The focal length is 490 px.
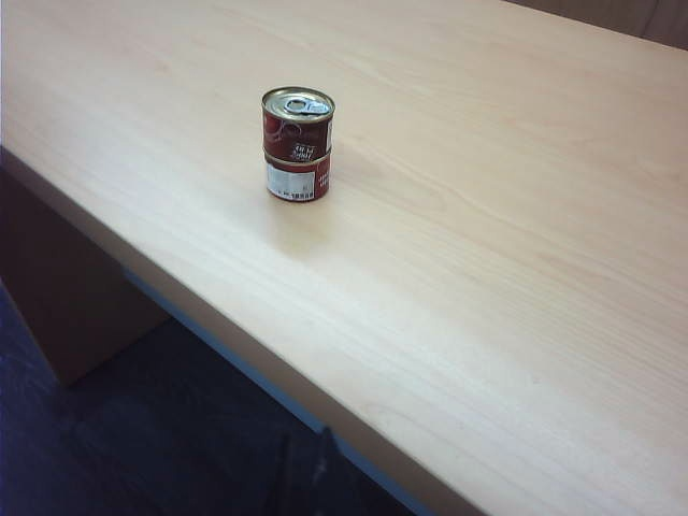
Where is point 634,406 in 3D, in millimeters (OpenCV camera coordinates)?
(159, 84, 275)

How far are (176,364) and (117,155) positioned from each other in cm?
87.2

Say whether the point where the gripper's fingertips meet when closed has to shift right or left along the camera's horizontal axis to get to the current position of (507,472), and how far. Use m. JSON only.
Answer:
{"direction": "right", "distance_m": 0.086}

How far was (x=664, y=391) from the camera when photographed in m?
0.284

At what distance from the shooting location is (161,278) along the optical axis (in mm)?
331

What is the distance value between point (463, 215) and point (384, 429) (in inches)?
7.92

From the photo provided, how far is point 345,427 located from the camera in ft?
0.877

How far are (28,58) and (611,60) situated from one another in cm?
73.6

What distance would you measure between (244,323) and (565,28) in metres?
0.740

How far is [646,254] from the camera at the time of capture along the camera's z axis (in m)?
0.376

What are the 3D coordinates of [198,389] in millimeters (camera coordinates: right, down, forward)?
(-353, 310, 1140)

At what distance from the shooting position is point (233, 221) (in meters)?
0.364

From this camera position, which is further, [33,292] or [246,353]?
[33,292]

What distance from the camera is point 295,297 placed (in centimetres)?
31.4

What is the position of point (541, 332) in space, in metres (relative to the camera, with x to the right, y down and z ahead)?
(0.120, 0.048, 0.309)

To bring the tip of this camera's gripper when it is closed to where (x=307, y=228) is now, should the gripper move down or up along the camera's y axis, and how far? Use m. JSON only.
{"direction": "up", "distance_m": 0.058}

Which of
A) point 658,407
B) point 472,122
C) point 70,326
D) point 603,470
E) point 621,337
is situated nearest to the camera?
point 603,470

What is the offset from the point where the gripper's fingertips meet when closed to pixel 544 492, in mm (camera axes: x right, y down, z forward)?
(102, 76, 140)

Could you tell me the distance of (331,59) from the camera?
60.8 cm

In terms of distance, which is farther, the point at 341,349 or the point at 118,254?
the point at 118,254

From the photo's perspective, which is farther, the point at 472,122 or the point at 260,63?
the point at 260,63

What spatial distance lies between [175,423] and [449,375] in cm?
95.4

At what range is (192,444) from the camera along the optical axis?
1040mm

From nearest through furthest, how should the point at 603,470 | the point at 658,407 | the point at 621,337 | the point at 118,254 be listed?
the point at 603,470, the point at 658,407, the point at 621,337, the point at 118,254

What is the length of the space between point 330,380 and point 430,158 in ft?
0.848

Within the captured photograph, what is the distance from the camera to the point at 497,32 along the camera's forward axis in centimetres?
72.8

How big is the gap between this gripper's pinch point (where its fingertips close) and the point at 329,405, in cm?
17.6
